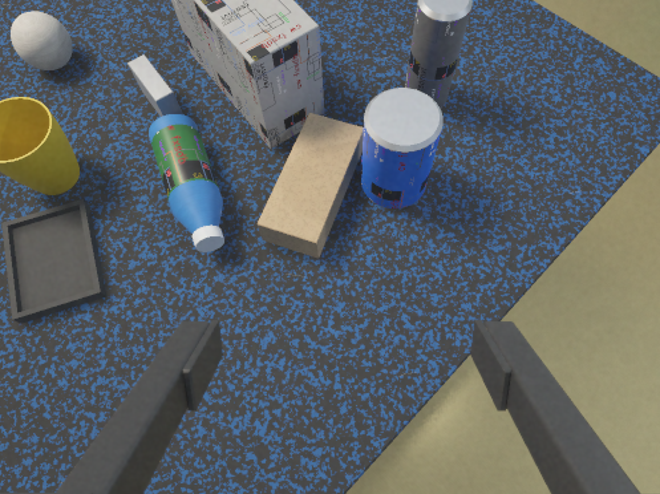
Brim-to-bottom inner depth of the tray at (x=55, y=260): 0.8 cm
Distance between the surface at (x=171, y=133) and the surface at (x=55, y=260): 18.5 cm
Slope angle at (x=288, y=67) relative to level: 90°
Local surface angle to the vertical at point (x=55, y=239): 90°
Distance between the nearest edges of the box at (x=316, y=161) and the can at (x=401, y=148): 1.0 cm
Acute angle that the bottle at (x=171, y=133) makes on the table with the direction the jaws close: 68°
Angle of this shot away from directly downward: 26°
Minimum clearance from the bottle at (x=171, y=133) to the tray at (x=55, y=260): 9.0 cm
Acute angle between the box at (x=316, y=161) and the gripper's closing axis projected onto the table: 71°
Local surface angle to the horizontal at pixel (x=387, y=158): 90°
